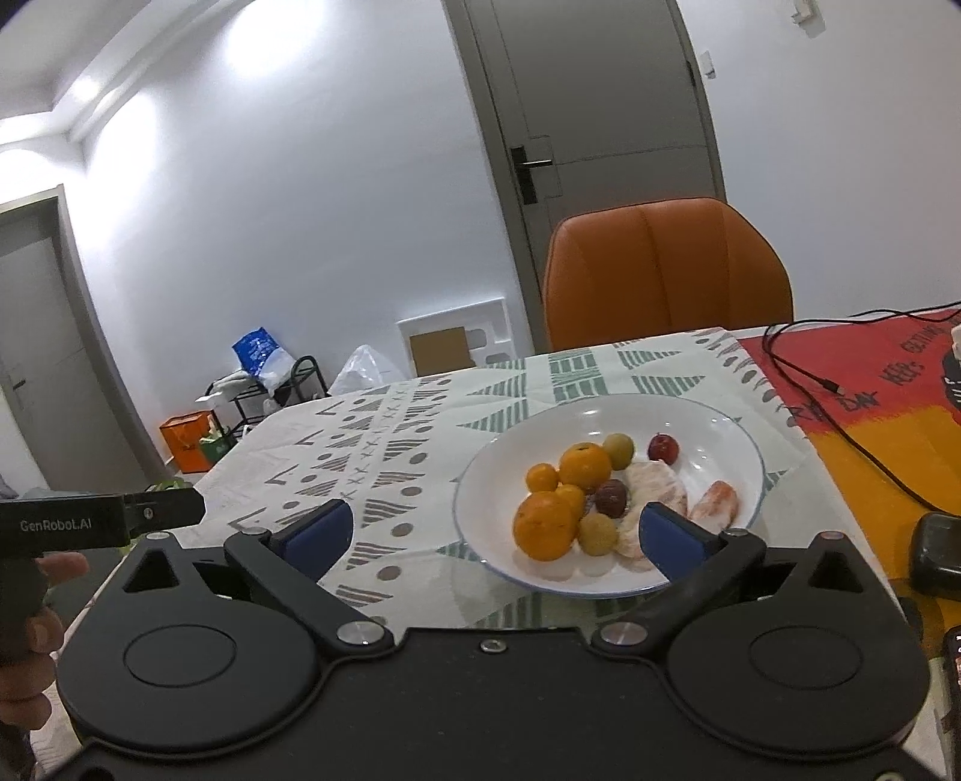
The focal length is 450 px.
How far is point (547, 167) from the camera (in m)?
1.530
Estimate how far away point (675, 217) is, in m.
0.763
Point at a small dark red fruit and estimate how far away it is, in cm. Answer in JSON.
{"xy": [662, 449], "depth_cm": 31.5}
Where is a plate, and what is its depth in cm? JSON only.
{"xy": [719, 449], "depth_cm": 28.9}
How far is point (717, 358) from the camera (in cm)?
44.1
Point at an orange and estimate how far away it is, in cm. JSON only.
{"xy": [545, 524], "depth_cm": 26.0}
